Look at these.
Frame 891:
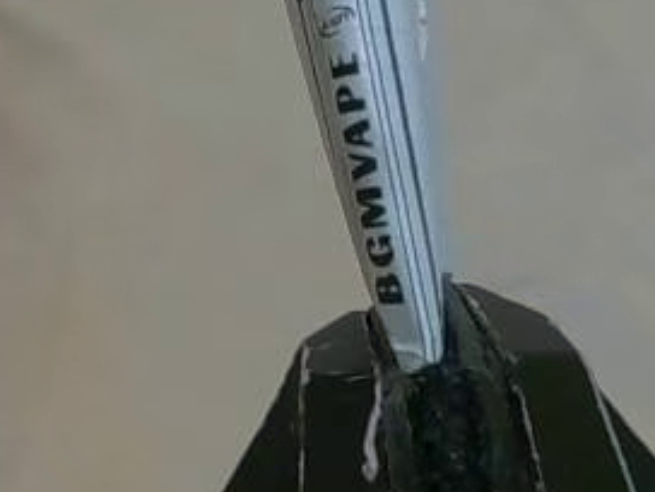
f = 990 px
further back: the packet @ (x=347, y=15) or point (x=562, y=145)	point (x=562, y=145)
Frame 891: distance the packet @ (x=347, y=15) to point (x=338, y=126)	1.0 centimeters
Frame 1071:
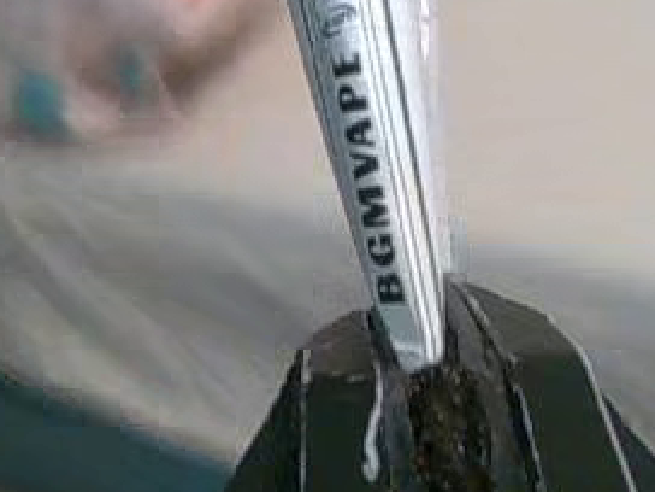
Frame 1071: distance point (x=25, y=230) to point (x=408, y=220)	50.1 centimeters
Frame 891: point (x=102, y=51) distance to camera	57.0 centimeters
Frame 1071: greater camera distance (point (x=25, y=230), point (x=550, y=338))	point (x=25, y=230)
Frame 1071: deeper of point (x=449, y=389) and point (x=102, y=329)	point (x=102, y=329)
